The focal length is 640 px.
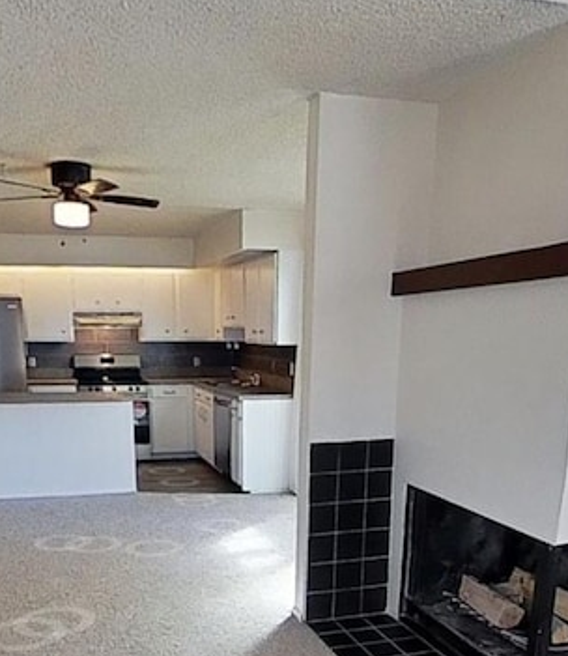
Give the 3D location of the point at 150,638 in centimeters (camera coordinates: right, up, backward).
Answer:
(-62, -144, -273)

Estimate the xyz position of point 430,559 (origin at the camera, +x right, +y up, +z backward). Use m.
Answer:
(0.71, -1.14, -3.04)

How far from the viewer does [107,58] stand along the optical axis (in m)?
2.53

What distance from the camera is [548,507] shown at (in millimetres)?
2232

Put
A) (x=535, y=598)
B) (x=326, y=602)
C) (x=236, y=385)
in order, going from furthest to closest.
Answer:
(x=236, y=385), (x=326, y=602), (x=535, y=598)

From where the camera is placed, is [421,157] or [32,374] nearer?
[421,157]

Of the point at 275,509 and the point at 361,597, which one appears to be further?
the point at 275,509

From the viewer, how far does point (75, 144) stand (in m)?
3.64

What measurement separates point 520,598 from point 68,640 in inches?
80.5

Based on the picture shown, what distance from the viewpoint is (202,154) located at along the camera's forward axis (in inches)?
154

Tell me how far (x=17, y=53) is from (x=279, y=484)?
396 cm

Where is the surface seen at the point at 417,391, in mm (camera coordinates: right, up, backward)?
(603, -319, -3012)

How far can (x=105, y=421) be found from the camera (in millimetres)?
5328

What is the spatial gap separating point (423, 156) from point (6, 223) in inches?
167

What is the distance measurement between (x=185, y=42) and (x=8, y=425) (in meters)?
3.75

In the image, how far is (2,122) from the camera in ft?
10.5

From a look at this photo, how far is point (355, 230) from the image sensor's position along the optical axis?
3073 mm

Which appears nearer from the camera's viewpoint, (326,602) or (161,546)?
(326,602)

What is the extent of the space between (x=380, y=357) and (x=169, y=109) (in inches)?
58.9

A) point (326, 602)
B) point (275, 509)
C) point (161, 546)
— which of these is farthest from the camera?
point (275, 509)

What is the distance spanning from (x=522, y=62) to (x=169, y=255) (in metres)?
4.93

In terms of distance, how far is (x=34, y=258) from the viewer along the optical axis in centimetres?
660

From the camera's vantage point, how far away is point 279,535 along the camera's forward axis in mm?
4306
